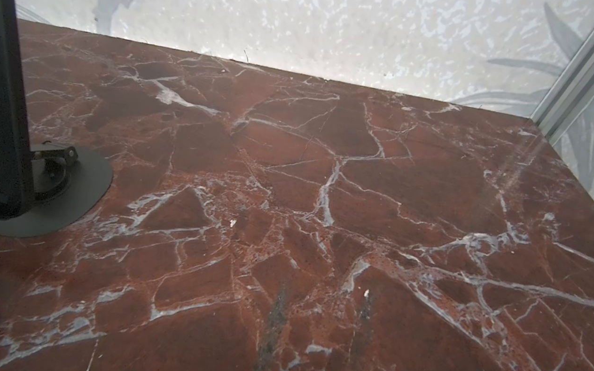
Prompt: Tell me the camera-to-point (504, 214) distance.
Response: 27.9 cm, roughly.

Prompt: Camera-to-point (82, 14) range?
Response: 41.7 cm or so.

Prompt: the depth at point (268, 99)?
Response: Depth: 34.9 cm.

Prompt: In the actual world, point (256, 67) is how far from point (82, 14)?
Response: About 23.3 cm, straight-line.

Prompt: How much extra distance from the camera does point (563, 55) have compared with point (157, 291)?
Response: Approximately 22.5 cm.

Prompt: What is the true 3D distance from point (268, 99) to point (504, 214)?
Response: 25.2 cm

